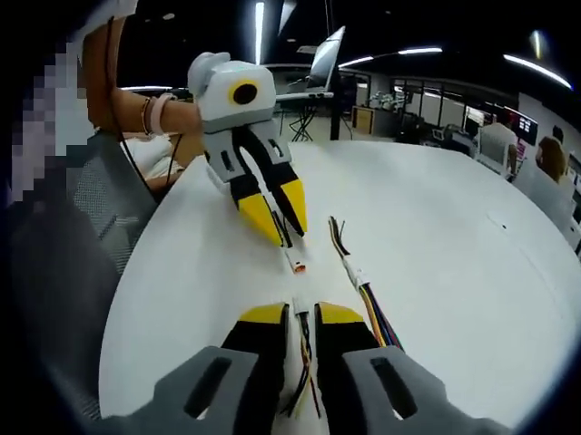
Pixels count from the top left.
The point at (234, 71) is seventeen centimetres above the work surface.
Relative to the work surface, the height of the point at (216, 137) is eleven centimetres.
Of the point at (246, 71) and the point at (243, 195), the point at (246, 71) is higher.
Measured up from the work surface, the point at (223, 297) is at zero centimetres.
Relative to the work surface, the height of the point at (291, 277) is zero centimetres.
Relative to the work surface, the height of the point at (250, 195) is six centimetres.
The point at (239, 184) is seven centimetres above the work surface.
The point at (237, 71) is seventeen centimetres above the work surface.
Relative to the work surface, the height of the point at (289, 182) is six centimetres.
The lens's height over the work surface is fourteen centimetres.
